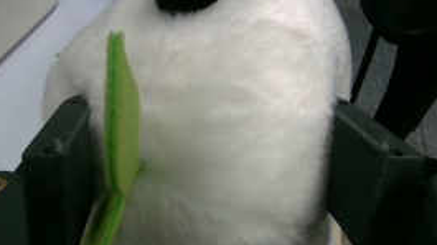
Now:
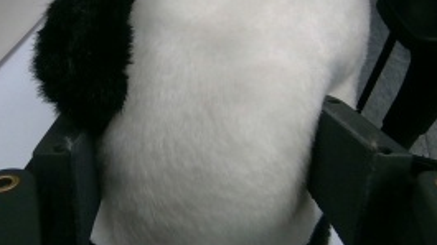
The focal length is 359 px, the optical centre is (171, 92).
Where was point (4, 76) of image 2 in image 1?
[13, 62]
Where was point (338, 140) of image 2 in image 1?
on the gripper
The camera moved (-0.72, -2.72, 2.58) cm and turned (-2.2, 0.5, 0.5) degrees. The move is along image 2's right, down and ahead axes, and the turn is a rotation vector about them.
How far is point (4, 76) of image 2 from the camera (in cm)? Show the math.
Same point in image 1: (13, 62)
Lens distortion: small
With the camera's turn undone = (13, 62) rotated by (2.2, -0.5, -0.5) degrees = (8, 49)
Disparity in y = 49 − 76 = -27 px
Pixels from centre = 49 − 92 = -43 px
Depth = (focal length × move down − pixels from centre × move ahead) / disparity = (359 × (-2.72) − (-43) × 2.58) / (-27) = (-976.48 − (-110.94)) / (-27) = -865.54 / (-27) = 32.1 cm
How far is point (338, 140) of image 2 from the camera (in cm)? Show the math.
Same point in image 1: it moves with the camera, so can't triangulate
Depth ≈ 8.0 cm
